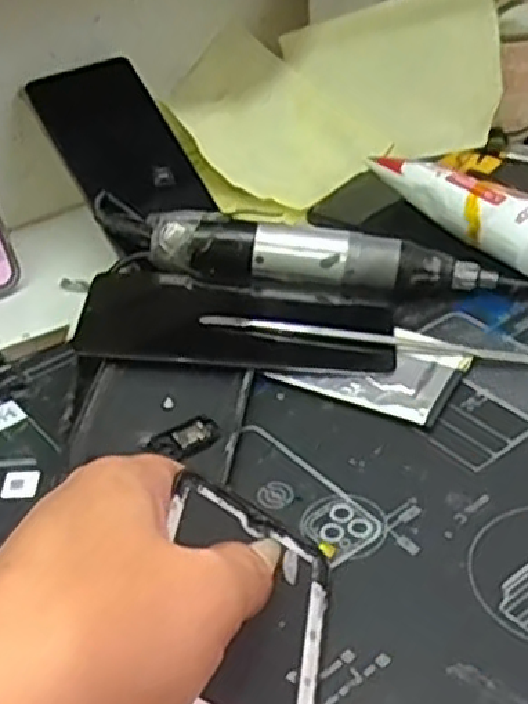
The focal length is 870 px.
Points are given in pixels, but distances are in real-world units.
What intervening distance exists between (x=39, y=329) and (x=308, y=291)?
15.7 centimetres

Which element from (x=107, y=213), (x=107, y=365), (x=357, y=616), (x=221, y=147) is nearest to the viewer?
(x=357, y=616)

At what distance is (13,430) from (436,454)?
205mm

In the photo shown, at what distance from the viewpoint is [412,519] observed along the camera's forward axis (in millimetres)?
372

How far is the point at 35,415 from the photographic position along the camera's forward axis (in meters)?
0.434

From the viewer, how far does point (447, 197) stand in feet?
1.725

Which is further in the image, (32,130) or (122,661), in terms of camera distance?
(32,130)

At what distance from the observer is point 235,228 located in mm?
497

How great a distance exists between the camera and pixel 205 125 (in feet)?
2.031

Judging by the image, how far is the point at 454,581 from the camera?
1.131 feet

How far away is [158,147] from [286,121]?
0.114 m

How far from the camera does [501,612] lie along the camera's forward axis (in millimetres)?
335

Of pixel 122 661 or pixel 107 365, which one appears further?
pixel 107 365

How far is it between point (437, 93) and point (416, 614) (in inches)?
14.92

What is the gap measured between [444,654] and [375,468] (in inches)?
3.91

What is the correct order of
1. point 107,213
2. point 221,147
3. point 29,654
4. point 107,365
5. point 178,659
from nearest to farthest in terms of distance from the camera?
point 29,654
point 178,659
point 107,365
point 107,213
point 221,147

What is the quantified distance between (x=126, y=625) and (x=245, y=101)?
48.1cm

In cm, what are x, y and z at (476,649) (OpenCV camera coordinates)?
(7.8, 11.0, 32.1)

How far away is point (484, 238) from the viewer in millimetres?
508

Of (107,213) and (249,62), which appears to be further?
(249,62)

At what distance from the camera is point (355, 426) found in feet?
1.382

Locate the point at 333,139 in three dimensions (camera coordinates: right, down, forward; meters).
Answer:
(0.048, -0.149, 0.622)

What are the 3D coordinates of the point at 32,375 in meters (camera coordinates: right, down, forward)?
(-0.124, 0.012, 0.458)
